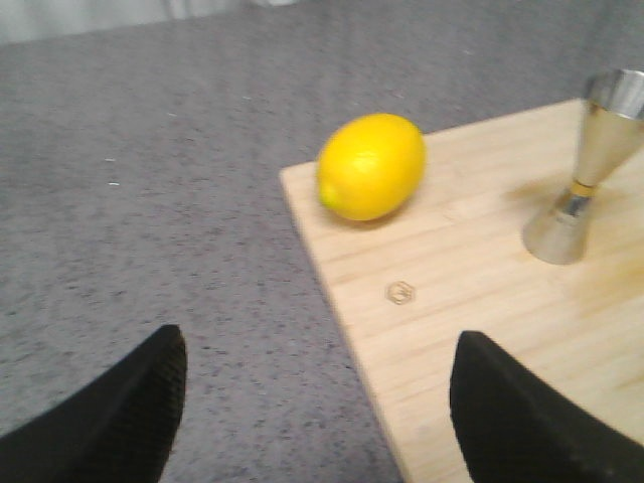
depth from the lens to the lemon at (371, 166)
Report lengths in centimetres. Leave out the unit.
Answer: 30.0
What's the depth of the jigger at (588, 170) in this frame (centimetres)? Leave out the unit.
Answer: 27.5
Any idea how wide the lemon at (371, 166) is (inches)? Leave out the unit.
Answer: 2.8
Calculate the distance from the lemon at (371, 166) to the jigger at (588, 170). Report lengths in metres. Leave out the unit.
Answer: 0.119
